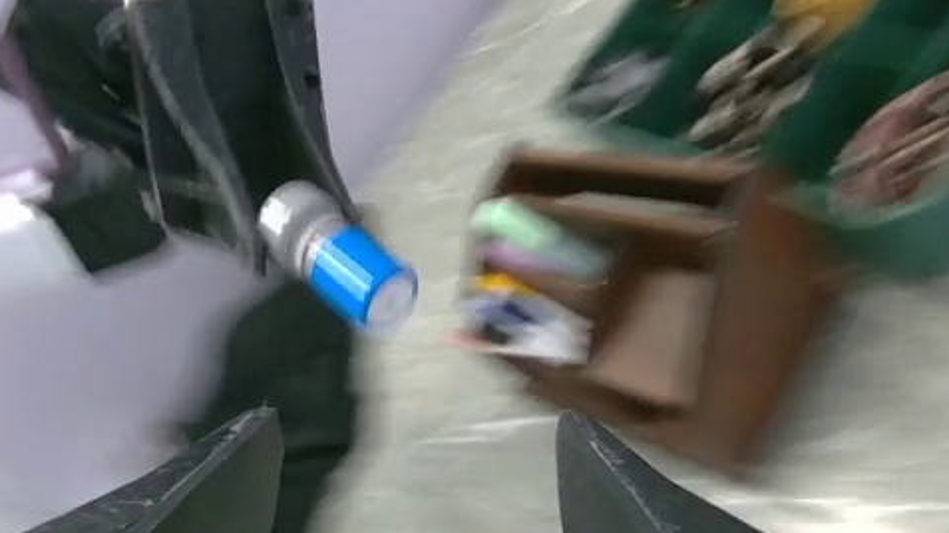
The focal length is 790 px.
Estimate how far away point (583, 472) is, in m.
0.12
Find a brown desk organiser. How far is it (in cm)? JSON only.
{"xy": [717, 293], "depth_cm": 39.9}
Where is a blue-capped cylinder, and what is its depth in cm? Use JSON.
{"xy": [333, 253], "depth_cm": 28.5}
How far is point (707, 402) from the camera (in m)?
0.42
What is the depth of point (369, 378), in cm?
73.5
